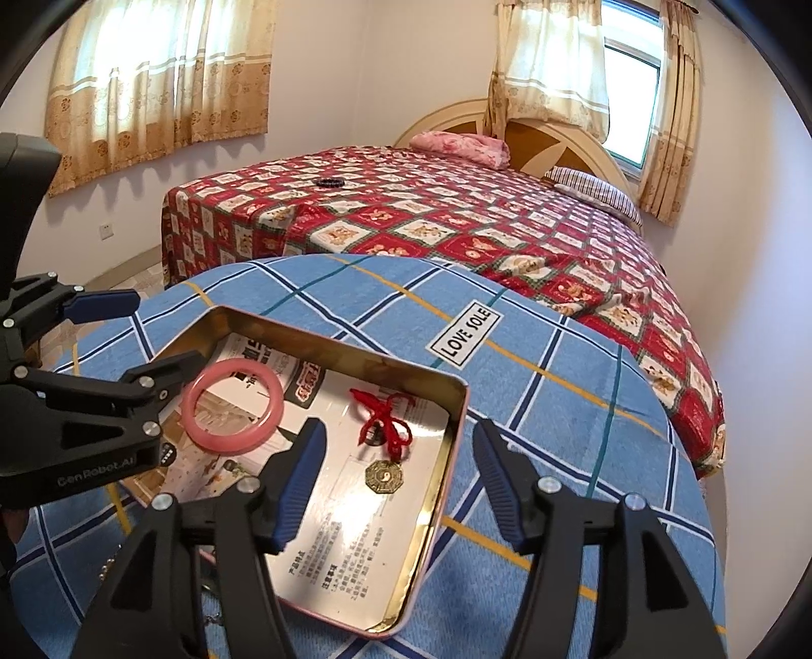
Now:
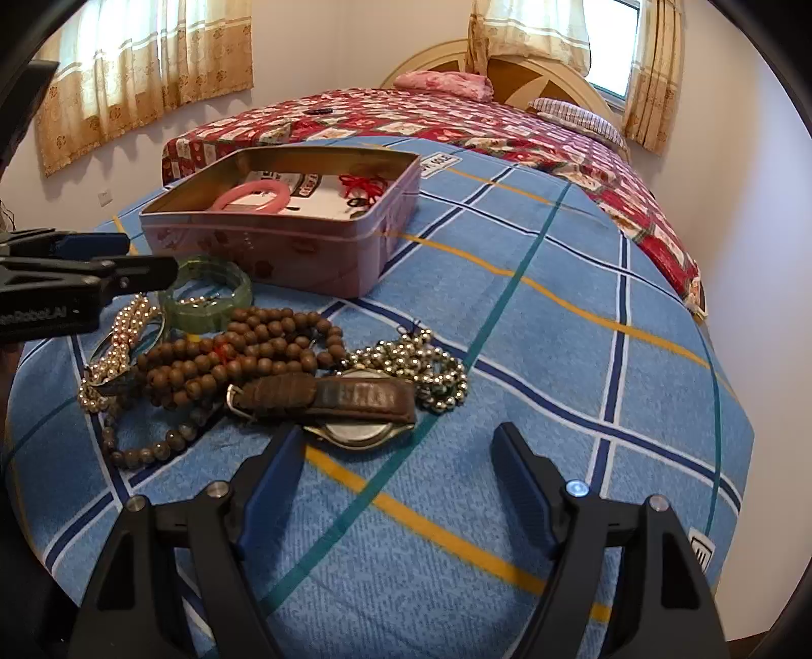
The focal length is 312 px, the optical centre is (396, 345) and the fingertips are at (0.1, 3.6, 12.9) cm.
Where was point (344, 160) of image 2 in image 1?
[357, 354]
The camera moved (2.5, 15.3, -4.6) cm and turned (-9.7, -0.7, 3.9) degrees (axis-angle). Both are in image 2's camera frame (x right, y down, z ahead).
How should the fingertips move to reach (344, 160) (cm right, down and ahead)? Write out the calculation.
In image 1: (357, 354)
Lens distortion: too large to triangulate
Depth by eye ~ 25.5 cm
Right of the camera ~ -4.9 cm
Down from the camera ~ -17.6 cm
From the fingertips = (right, down, depth) - fingertips = (-4.9, -17.6, 25.5) - (0.1, 3.6, 12.9) = (-5.0, -21.2, 12.6) cm
If I closed now, would that point be between the fingertips? no
